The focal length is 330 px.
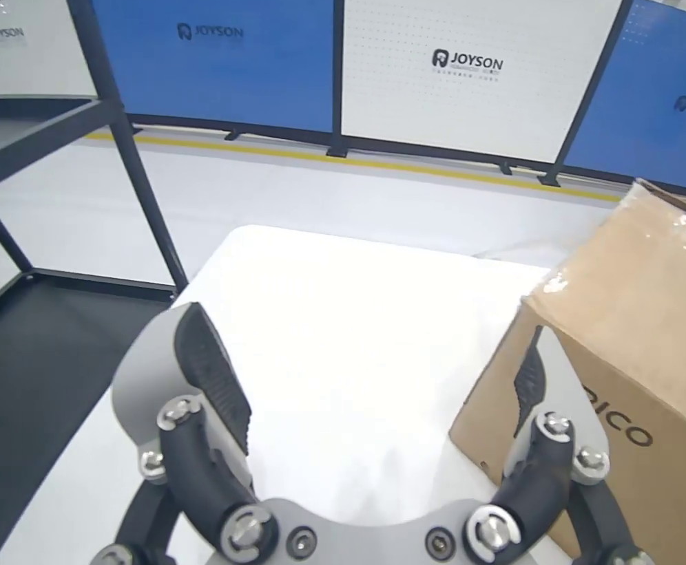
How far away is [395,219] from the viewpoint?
1.706 m

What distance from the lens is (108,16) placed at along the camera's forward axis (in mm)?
2000

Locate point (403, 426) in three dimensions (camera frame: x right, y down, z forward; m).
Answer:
(0.054, 0.128, 0.279)

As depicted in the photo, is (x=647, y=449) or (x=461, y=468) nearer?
(x=647, y=449)

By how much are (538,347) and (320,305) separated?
0.299 metres

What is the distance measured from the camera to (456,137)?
2.133m

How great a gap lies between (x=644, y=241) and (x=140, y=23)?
8.864ft

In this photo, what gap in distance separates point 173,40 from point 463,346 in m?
2.525

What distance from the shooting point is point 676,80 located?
64.98 inches

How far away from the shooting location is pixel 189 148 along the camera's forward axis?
7.474 ft

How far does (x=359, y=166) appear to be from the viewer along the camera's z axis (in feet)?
7.169

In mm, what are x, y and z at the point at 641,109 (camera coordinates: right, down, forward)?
(1764, -1050, 1792)

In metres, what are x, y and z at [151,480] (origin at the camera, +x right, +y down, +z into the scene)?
(-0.048, 0.049, 0.079)

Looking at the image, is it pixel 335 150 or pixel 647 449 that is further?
pixel 335 150

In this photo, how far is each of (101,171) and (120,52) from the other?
0.815m

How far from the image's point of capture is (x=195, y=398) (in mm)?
84

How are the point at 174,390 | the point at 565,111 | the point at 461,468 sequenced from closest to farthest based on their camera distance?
the point at 174,390 < the point at 461,468 < the point at 565,111

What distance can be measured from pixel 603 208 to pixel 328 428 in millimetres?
2374

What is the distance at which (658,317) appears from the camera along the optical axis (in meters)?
0.150

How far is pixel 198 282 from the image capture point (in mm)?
413

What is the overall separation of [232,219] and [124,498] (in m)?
1.520

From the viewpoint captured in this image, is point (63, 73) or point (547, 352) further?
point (63, 73)

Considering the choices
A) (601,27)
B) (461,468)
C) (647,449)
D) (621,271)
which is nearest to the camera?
(647,449)
